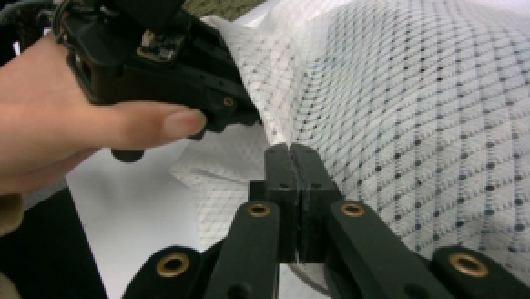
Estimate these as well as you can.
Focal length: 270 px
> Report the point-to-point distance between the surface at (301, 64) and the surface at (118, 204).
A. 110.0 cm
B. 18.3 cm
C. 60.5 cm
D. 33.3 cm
B
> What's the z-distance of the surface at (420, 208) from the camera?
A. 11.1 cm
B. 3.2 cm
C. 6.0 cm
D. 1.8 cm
A
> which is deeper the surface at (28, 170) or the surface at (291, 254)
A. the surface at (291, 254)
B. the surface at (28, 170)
B
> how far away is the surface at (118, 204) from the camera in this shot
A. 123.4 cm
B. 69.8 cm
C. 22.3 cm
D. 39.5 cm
C
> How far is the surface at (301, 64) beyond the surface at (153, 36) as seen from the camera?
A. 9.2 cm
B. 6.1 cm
B
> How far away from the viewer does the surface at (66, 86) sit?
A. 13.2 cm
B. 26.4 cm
A
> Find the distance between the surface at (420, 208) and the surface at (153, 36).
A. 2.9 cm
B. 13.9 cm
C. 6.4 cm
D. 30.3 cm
B
